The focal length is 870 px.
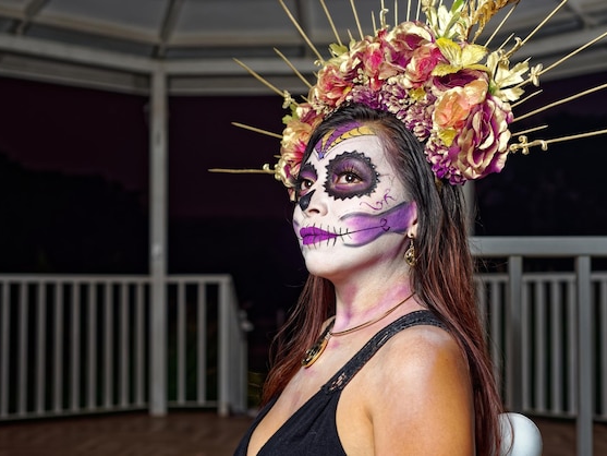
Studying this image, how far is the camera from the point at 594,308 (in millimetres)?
5468

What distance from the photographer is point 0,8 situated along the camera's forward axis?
4.77 metres

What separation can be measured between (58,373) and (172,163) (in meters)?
2.18

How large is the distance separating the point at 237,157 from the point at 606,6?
3.17 m

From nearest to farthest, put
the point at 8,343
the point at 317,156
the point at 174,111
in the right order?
the point at 317,156 < the point at 8,343 < the point at 174,111

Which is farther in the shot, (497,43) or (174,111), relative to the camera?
(174,111)

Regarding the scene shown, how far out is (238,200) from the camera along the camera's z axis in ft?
22.6

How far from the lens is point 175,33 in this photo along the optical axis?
5431mm

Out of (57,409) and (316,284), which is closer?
(316,284)

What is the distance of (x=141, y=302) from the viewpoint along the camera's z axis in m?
5.65

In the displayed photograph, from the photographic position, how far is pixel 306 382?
1321mm

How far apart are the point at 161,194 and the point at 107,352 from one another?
41.6 inches

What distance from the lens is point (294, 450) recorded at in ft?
3.89

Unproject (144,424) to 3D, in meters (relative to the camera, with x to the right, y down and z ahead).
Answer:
(-0.93, 1.15, 5.09)

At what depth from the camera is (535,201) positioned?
20.0 feet

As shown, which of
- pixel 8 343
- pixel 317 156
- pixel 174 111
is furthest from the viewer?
pixel 174 111

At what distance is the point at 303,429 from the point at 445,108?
49cm

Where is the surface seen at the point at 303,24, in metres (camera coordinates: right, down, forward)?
(0.00, -1.20, 5.14)

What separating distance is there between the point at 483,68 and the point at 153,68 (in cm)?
454

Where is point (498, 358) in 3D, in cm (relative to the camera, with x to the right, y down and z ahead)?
(58, 39, 257)

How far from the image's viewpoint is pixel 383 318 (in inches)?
49.5

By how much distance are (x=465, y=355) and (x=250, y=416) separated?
4430mm
